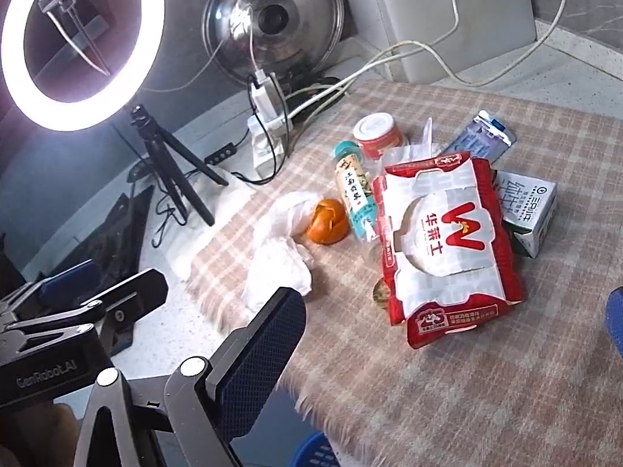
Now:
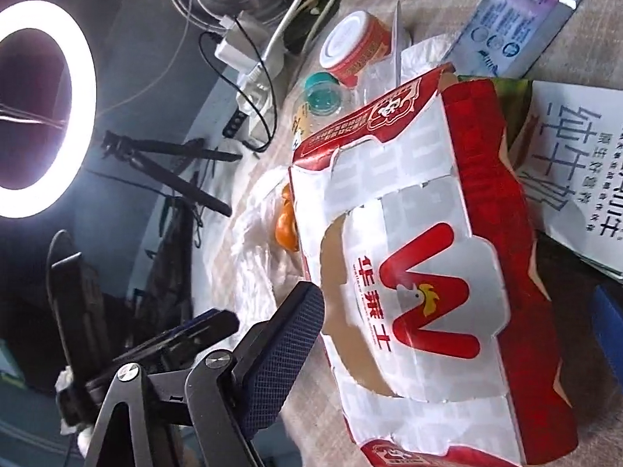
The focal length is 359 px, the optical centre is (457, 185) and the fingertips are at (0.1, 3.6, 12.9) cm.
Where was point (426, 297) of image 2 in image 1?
[464, 226]
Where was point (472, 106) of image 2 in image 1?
[482, 166]
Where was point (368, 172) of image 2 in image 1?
[436, 182]
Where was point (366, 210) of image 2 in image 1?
[435, 195]
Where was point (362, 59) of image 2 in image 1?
[385, 142]
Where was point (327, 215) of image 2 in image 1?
[413, 196]
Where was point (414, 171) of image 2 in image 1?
[460, 183]
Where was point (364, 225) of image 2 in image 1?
[433, 201]
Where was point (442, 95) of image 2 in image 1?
[471, 160]
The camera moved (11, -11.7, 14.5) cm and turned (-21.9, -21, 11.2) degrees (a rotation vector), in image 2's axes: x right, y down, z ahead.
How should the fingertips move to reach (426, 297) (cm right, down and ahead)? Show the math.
Match in image 1: (464, 226)
Lens distortion: small
With the camera's turn undone = (464, 226) rotated by (21.9, 21, -11.2) degrees = (601, 66)
Disparity in y = 66 − 297 = -231 px
Pixels from centre = 66 − 185 = -119 px
Depth = (focal length × move down − pixels from centre × move ahead) ÷ disparity = (359 × (-11.7) − (-119) × 14.5) ÷ (-231) = (-4200.3 − (-1725.5)) ÷ (-231) = -2474.8 ÷ (-231) = 10.7 cm
Right of the camera ≈ -1.0 cm
Down from the camera ≈ 3.5 cm
Offset = (right, down, depth) − fingertips = (-1.0, 3.5, 10.7) − (0.1, 3.6, 12.9) = (-1.1, -0.1, -2.2) cm
If I closed now, would that point be between the fingertips? yes
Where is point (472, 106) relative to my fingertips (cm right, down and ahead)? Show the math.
Match in image 1: (482, 166)
Lens distortion: small
With the camera's turn undone = (482, 166) rotated by (21.9, 21, -11.2) degrees = (615, -14)
Disparity in x = 615 − 472 = 143 px
Pixels from centre = 615 − 457 = 158 px
Depth = (focal length × move right − pixels from centre × move ahead) ÷ disparity = (359 × 11 − 158 × 14.5) ÷ 143 = (3949 − 2291) ÷ 143 = 1658 ÷ 143 = 11.6 cm
Right of the camera = (x − centre x) × depth ÷ focal length = (472 − 457) × 11.6 ÷ 359 = 0.5 cm
Down from the camera = (y − centre y) × depth ÷ focal length = (106 − 185) × 11.6 ÷ 359 = -2.6 cm
Offset = (right, down, depth) − fingertips = (0.5, -2.6, 11.6) − (0.1, 3.6, 12.9) = (0.4, -6.2, -1.3) cm
If I closed now, would that point be between the fingertips? no
